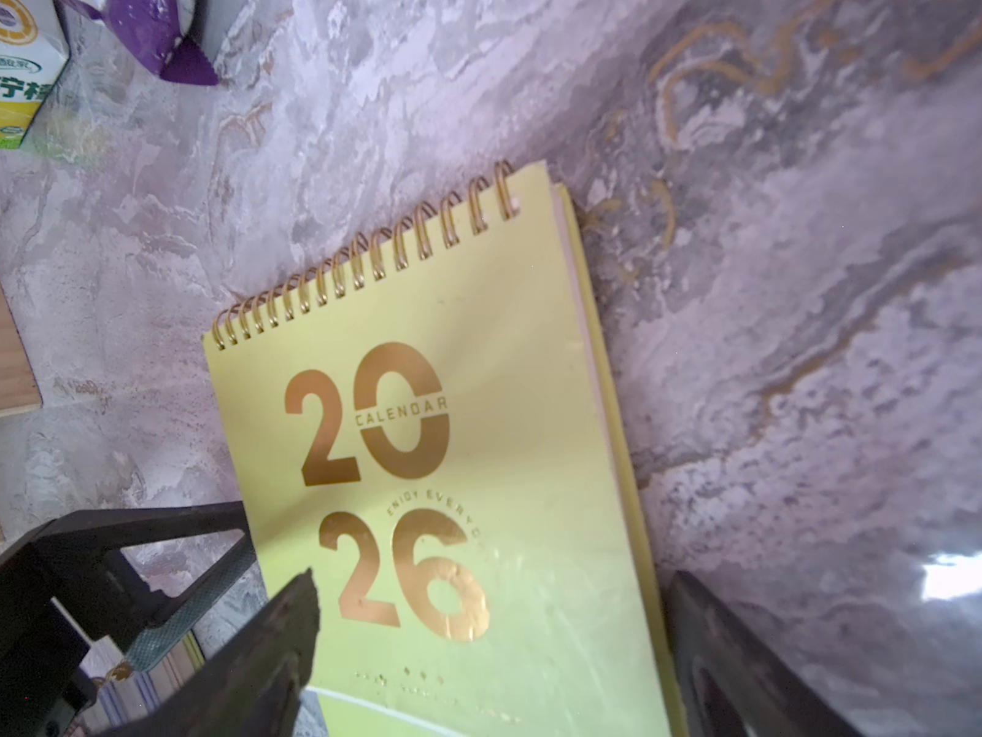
Q1. After trading the spots of the purple snack packet seen at (148, 24) and the yellow-green calendar seen at (413, 379), which way would the yellow-green calendar seen at (413, 379) have moved in the picture, left or right?
A1. Left.

Q2. Mirror this picture across its vertical midline: is the purple snack packet seen at (148, 24) now right or left of centre?
A2. Right.

